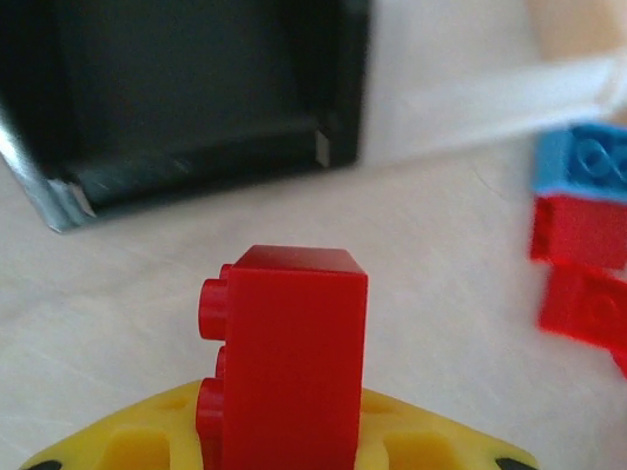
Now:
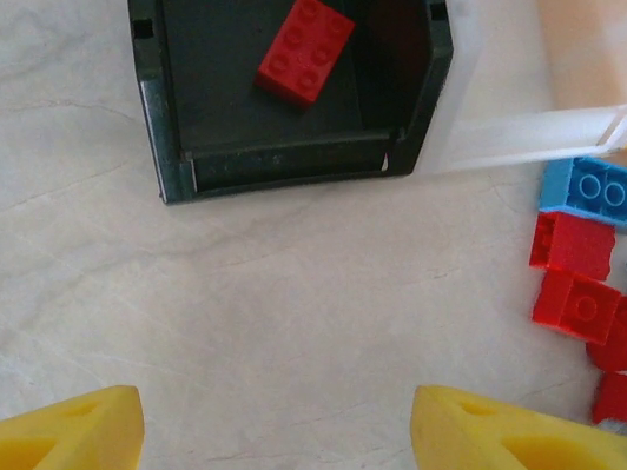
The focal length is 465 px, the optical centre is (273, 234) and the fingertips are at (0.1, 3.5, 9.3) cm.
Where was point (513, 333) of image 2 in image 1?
[516, 347]
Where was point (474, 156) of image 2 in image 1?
[437, 133]
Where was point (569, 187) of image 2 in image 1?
[568, 161]
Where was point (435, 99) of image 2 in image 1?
[360, 66]
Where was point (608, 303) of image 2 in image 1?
out of view
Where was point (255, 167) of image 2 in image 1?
[157, 177]
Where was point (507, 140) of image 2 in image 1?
[477, 110]
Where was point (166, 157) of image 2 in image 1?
[31, 176]
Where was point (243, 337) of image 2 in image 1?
[181, 379]
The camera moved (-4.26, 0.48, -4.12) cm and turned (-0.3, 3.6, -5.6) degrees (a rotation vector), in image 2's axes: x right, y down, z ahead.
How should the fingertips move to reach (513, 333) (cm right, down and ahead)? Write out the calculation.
In image 1: (516, 347)
Lens distortion: small
Without the rotation = (516, 347) rotated by (0.3, -3.6, 5.6) degrees = (468, 362)
Shift in x = 468 - 513 = -45 px
Pixels from centre = 468 - 273 = 195 px
Depth = (focal length * move right - pixels from centre * move ahead) / shift = (465 * (-4.26) - 195 * (-4.12)) / (-45) = (-1980.9 - (-803.4)) / (-45) = -1177.5 / (-45) = 26.2 cm
Right of the camera ≈ 13.7 cm
Down from the camera ≈ 5.6 cm
From the fingertips = (right, down, depth) - fingertips = (13.7, 5.6, 26.2) - (0.1, 3.5, 9.3) = (13.6, 2.1, 16.9) cm
Between the fingers? no
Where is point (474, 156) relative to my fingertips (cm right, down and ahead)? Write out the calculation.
In image 1: (437, 133)
Lens distortion: small
Without the rotation = (437, 133) rotated by (0.3, -3.6, 5.6) degrees = (414, 147)
Shift in x = 414 - 474 = -60 px
Pixels from centre = 414 - 273 = 141 px
Depth = (focal length * move right - pixels from centre * move ahead) / shift = (465 * (-4.26) - 141 * (-4.12)) / (-60) = (-1980.9 - (-580.92)) / (-60) = -1399.98 / (-60) = 23.3 cm
Right of the camera = (x - centre x) * depth / focal length = (474 - 273) * 23.3 / 465 = 10.1 cm
Down from the camera = (y - centre y) * depth / focal length = (156 - 234) * 23.3 / 465 = -3.9 cm
From the fingertips = (right, down, depth) - fingertips = (10.1, -3.9, 23.3) - (0.1, 3.5, 9.3) = (10.0, -7.4, 14.0) cm
Between the fingers? no
